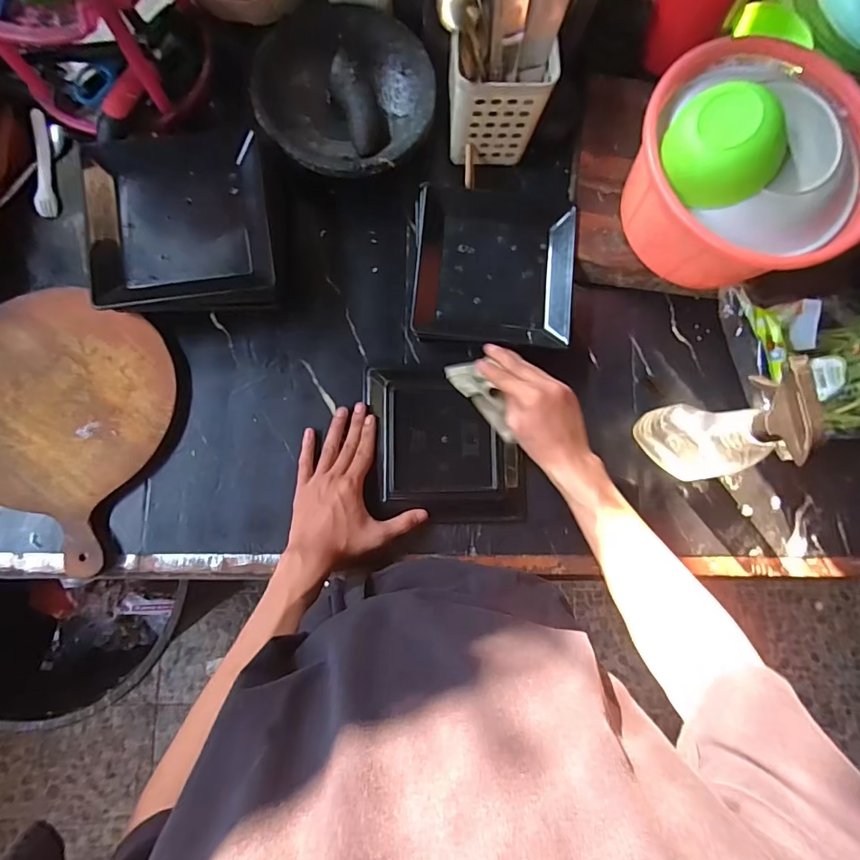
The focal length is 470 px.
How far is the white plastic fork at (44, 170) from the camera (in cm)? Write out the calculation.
Endpoints: (38, 108), (48, 219)
True size ≈ 13.8 cm
Size in pixels = √((48 - 38)² + (219 - 108)²) = 111 px
Distance from the camera = focal length × true size / size in pixels = 470 × 13.8 / 111 = 58.4 cm
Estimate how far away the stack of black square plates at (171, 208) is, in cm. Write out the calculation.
Endpoints: (83, 213), (284, 213)
True size ≈ 23.7 cm
Size in pixels = 284 - 83 = 201 px
Distance from the camera = focal length × true size / size in pixels = 470 × 23.7 / 201 = 55.4 cm
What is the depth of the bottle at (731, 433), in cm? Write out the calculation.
Endpoints: (643, 452), (816, 386)
True size ≈ 19.3 cm
Size in pixels = √((816 - 643)² + (452 - 386)²) = 185 px
Distance from the camera = focal length × true size / size in pixels = 470 × 19.3 / 185 = 49.0 cm
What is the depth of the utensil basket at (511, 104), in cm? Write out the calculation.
Endpoints: (457, 34), (457, 166)
True size ≈ 16.1 cm
Size in pixels = 166 - 34 = 132 px
Distance from the camera = focal length × true size / size in pixels = 470 × 16.1 / 132 = 57.3 cm
